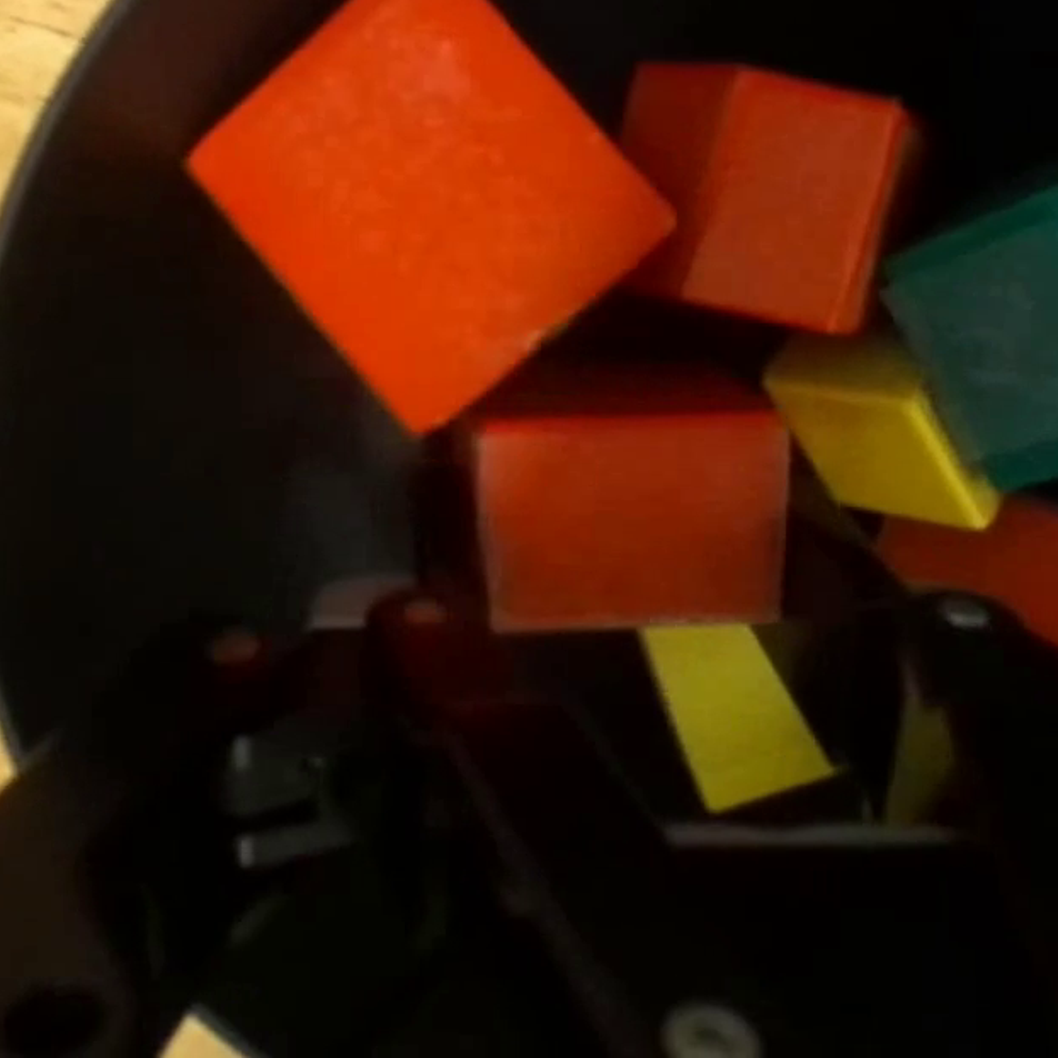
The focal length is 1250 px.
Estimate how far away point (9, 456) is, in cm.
13.6
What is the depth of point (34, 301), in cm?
13.4
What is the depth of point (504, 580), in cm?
15.3
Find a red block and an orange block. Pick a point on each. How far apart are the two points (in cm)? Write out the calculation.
Red block: at (771, 150), depth ~ 15.2 cm
Orange block: at (415, 176), depth ~ 14.7 cm
Difference across the image ~ 4.4 cm
Depth difference = 15.2 - 14.7 = 0.5 cm
Straight-line distance = sqrt(difference across the image**2 + depth difference**2) = sqrt(4.4**2 + 0.5**2) = 4.4 cm
